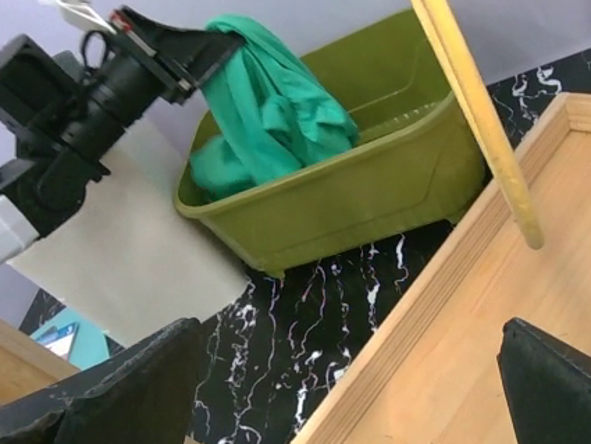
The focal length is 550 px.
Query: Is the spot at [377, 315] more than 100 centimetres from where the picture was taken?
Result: no
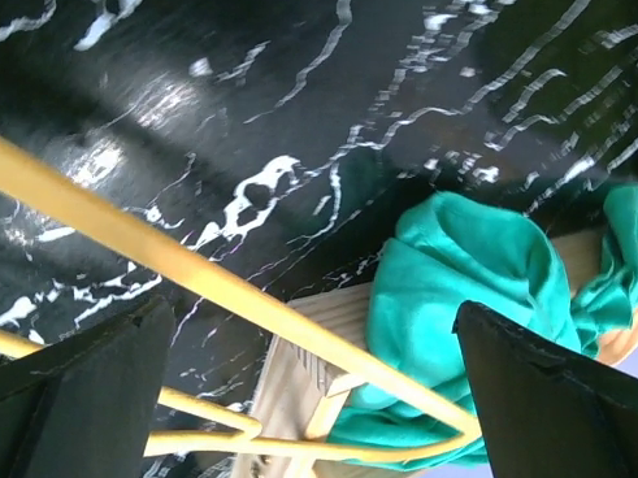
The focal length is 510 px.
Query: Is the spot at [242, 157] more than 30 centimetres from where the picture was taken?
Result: no
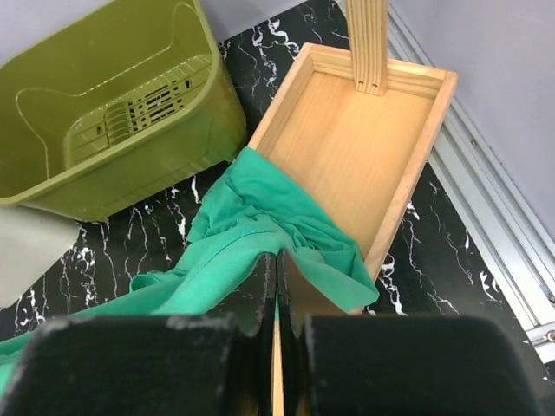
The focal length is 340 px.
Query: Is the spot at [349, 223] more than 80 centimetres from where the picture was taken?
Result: no
